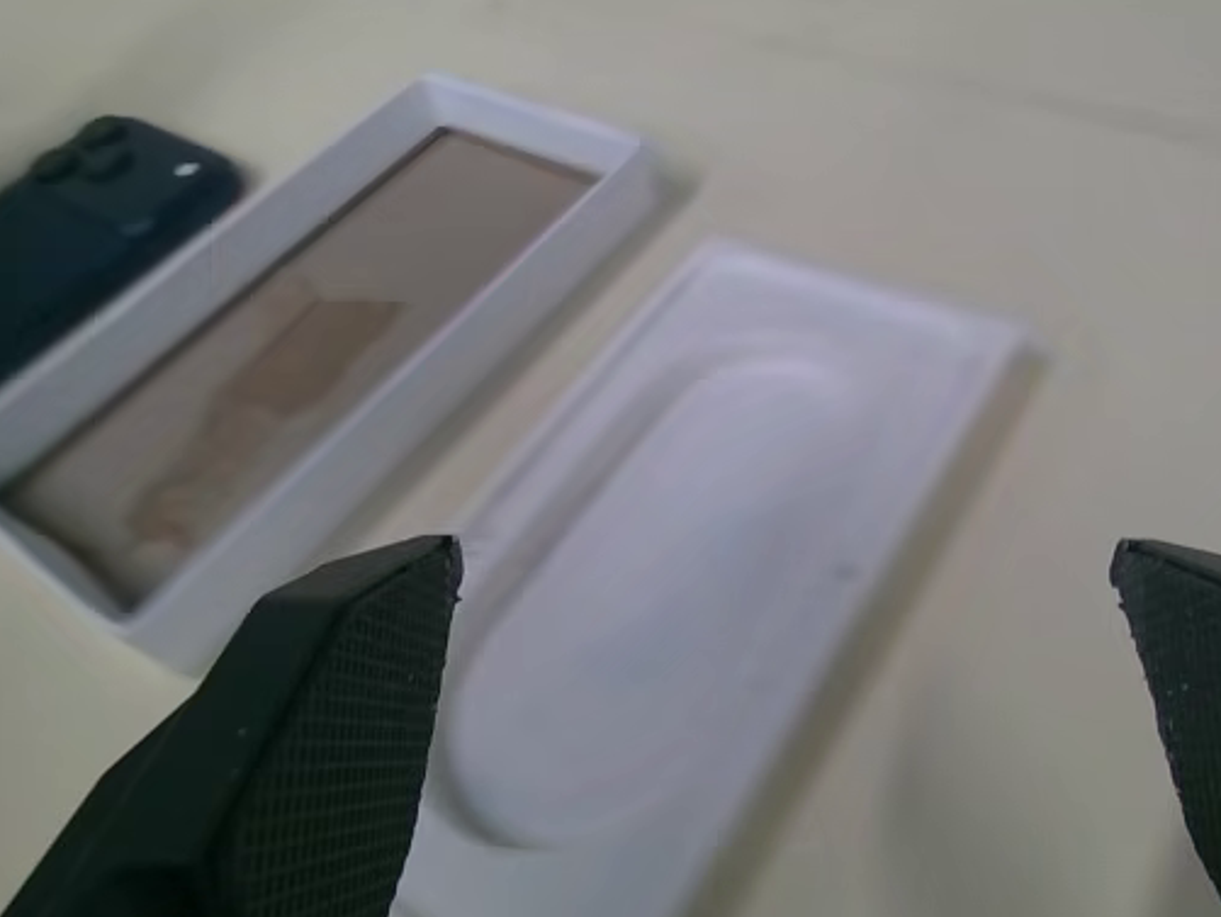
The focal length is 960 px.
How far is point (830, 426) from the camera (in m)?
0.20
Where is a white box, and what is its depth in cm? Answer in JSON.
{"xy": [13, 429], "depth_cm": 25.3}
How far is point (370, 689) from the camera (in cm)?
7.5
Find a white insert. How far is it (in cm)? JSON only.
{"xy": [682, 546], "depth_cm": 19.2}
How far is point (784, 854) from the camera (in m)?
0.15
